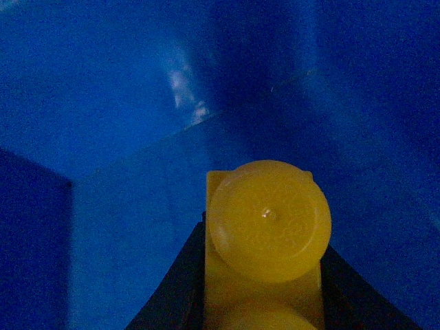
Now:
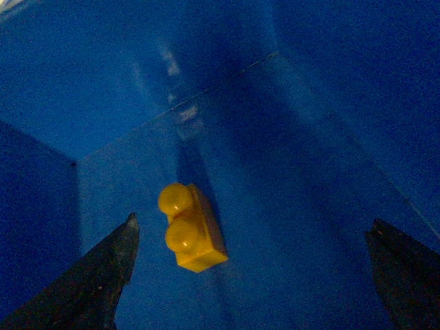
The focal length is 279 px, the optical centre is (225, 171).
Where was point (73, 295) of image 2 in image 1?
on the gripper
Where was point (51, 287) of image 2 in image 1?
on the gripper
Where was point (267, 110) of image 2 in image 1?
[300, 139]
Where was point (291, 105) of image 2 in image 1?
[331, 135]
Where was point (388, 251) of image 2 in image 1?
on the gripper
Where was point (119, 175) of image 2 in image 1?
[121, 203]
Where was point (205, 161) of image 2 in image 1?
hidden
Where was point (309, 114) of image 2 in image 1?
[352, 149]
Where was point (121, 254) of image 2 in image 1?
on the gripper
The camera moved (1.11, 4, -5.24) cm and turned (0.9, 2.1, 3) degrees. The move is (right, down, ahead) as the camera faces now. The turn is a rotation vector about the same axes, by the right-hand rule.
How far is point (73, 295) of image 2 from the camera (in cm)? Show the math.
Same point in image 1: it moves with the camera, so can't triangulate
Estimated depth ≈ 6.7 cm
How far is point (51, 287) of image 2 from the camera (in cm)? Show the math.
Same point in image 1: it moves with the camera, so can't triangulate
Estimated depth ≈ 7.0 cm
